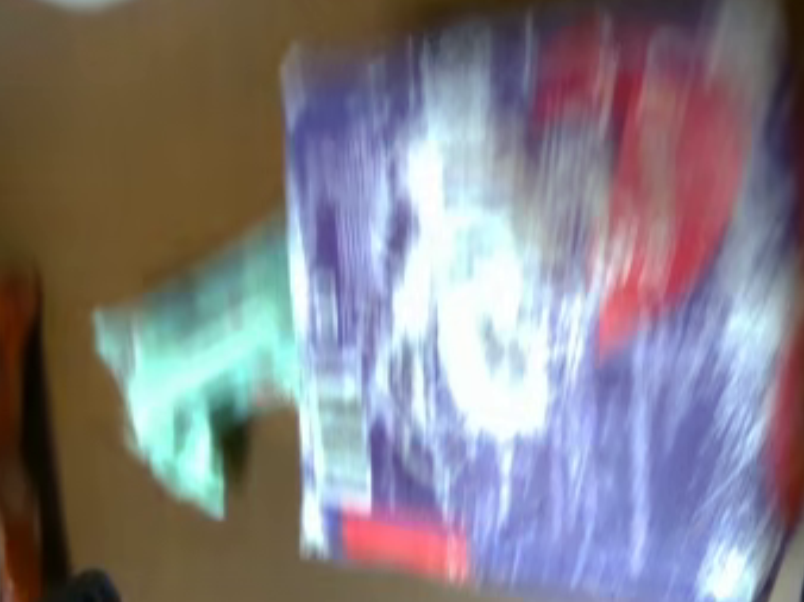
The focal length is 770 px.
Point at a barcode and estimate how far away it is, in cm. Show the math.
Location: (343, 467)
Edges: (338, 380), (344, 504)
Size in the image = sqrt((344 - 338)**2 + (504 - 380)**2) = 124 px
Real size ~ 3.4 cm
Distance = focal length * real size / size in the image = 770 * 3.4 / 124 = 21.1 cm
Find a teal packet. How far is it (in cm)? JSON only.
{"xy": [196, 341], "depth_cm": 25.6}
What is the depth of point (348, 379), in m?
0.20
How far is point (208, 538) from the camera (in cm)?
30.5
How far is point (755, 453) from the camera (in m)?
0.15
